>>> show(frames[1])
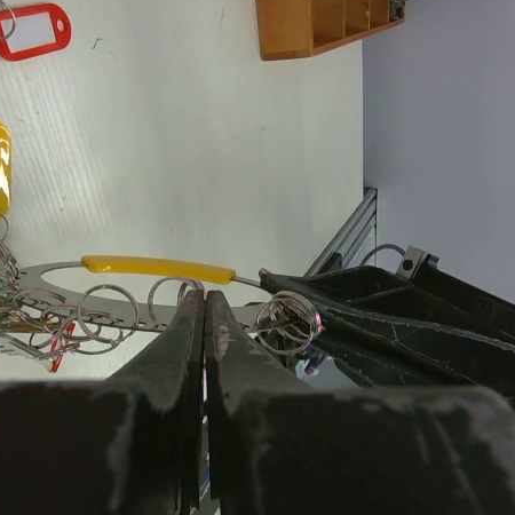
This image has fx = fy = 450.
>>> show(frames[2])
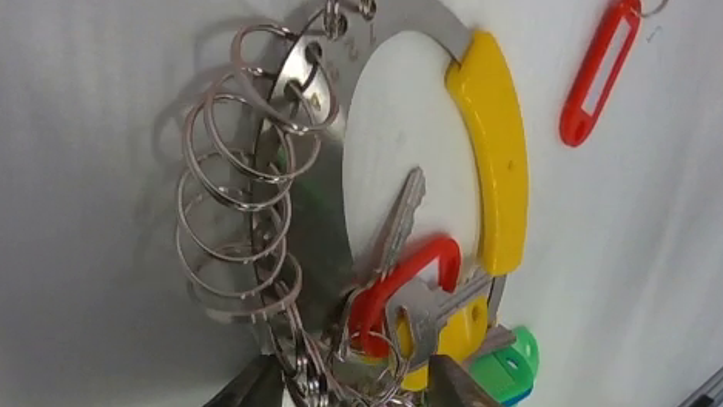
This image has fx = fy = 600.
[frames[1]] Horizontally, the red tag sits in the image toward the left.
